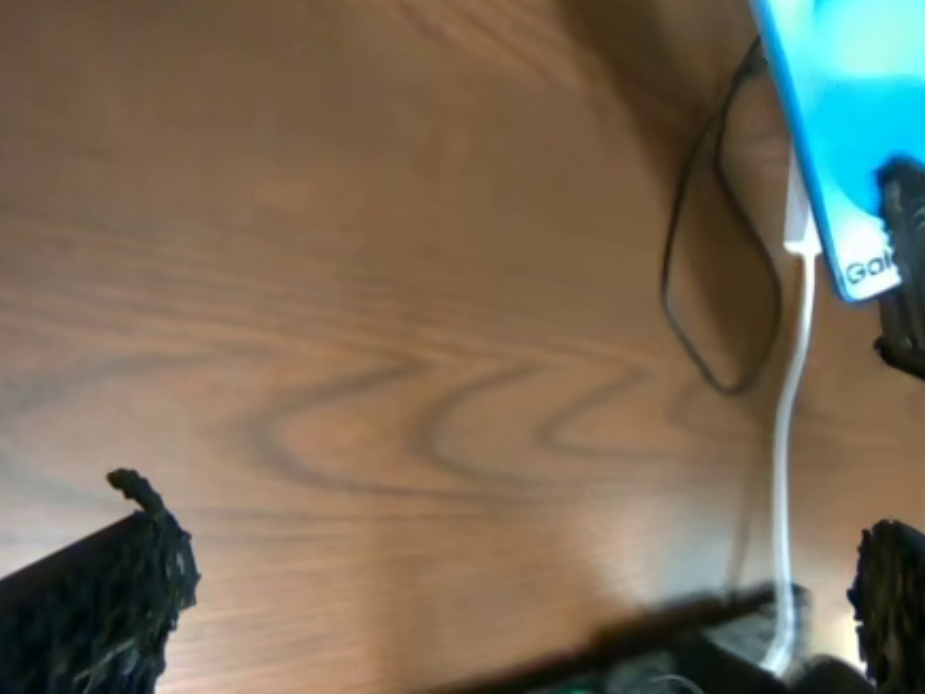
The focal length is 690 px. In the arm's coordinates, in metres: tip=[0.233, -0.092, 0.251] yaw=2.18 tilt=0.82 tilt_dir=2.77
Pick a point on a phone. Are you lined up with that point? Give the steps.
Phone: pixel (866, 88)
Where the gripper would land, going straight down: (111, 371)
Gap right in the image ≈ 0.212 m
Gap up in the image ≈ 0.113 m
Image right, in the arm's axes = (cos(yaw), sin(yaw)) = (cos(2.18), sin(2.18)) = (-0.572, 0.820)
Image up, in the arm's axes = (-sin(yaw), cos(yaw)) = (-0.820, -0.572)
Move = gap right × image right + gap up × image up = 0.212 × (-0.572, 0.820) + 0.113 × (-0.820, -0.572) = (-0.214, 0.109) m
Target = tip + move = (0.233, -0.092) + (-0.214, 0.109) = (0.019, 0.017) m
Distance to move = √((-0.214)² + 0.109²) = 0.240 m
Lined up (within 0.02 m)? 0.240 ≥ 0.02, so no
